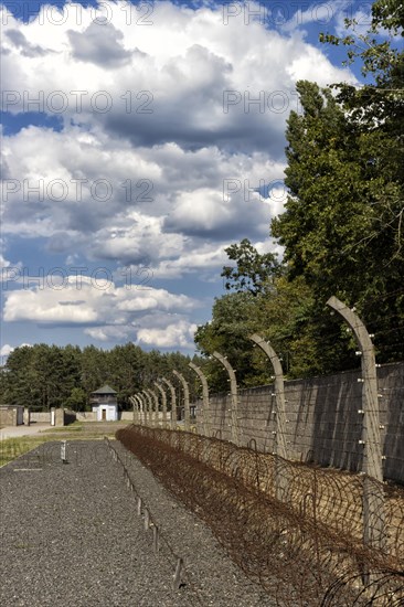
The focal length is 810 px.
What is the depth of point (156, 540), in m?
10.547
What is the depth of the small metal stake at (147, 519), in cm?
1243.0
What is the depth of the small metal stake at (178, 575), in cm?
821.9
